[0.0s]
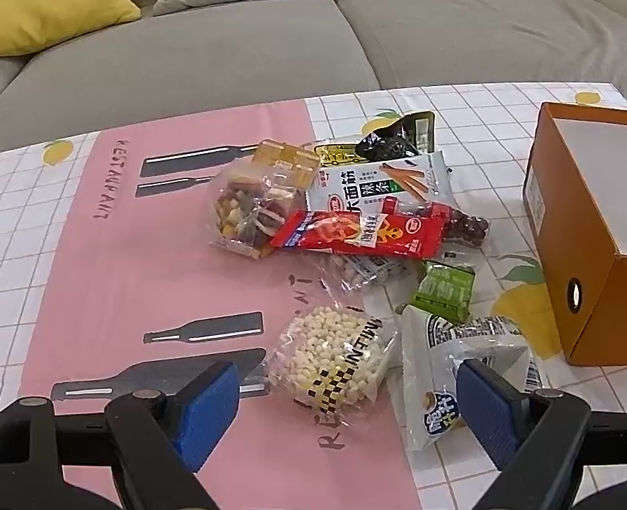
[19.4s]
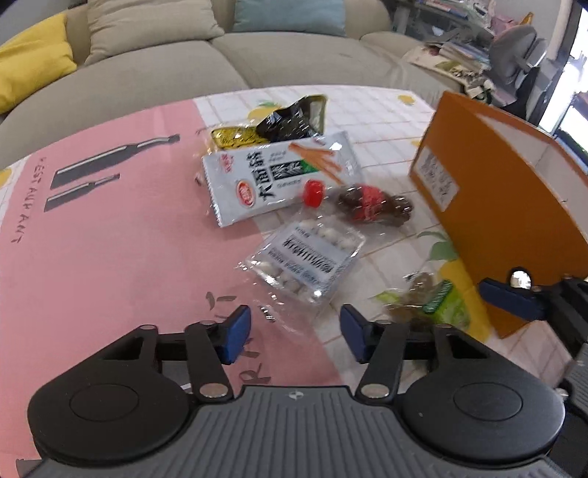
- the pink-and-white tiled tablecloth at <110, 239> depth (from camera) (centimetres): 19.3
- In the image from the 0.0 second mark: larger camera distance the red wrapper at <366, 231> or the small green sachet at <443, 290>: red wrapper
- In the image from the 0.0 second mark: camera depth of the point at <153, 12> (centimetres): 102.1
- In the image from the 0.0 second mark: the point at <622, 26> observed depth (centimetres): 91.6
